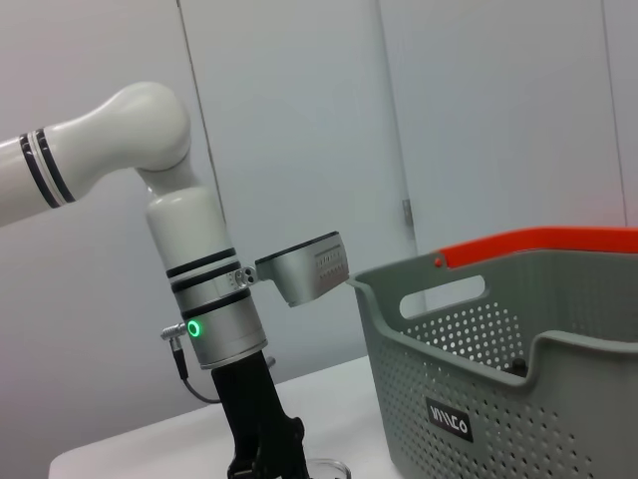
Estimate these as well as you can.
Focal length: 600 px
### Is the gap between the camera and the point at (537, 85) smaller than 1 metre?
Yes

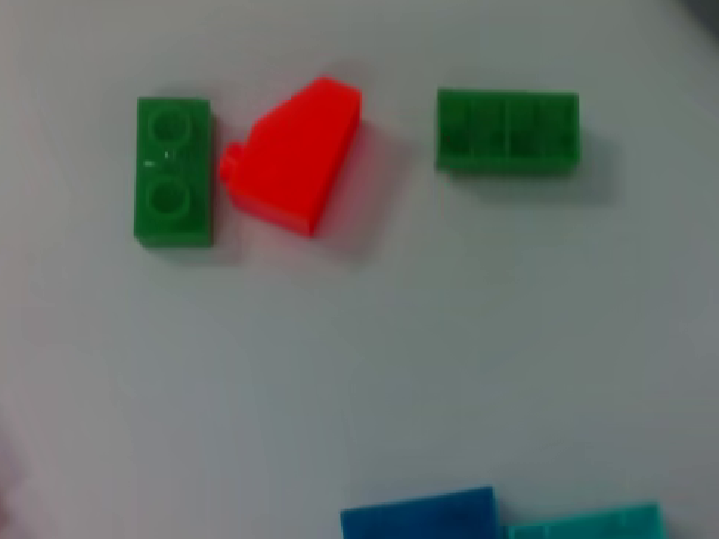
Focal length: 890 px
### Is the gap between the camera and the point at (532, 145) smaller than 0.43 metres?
Yes

